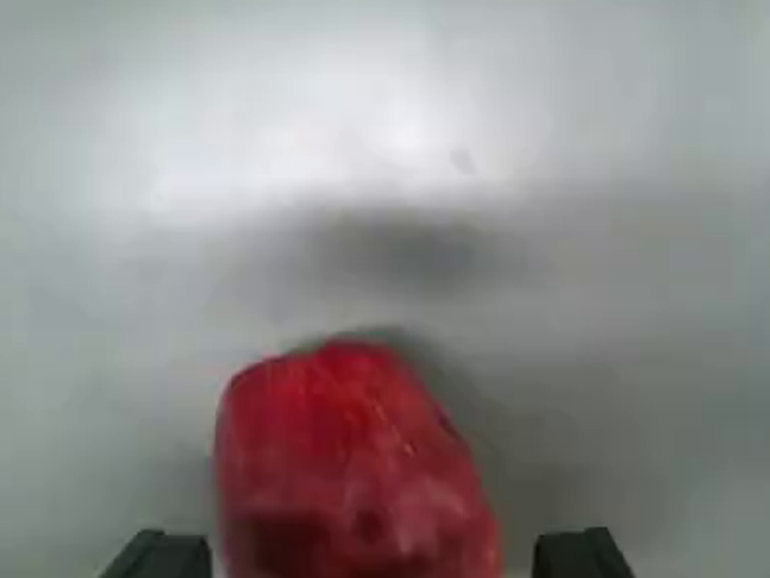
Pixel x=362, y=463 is 67 millimetres above the tabletop.
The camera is 226 millimetres above the tabletop.
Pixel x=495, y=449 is 0 millimetres above the tabletop.
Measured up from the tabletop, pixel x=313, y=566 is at 74 millimetres.
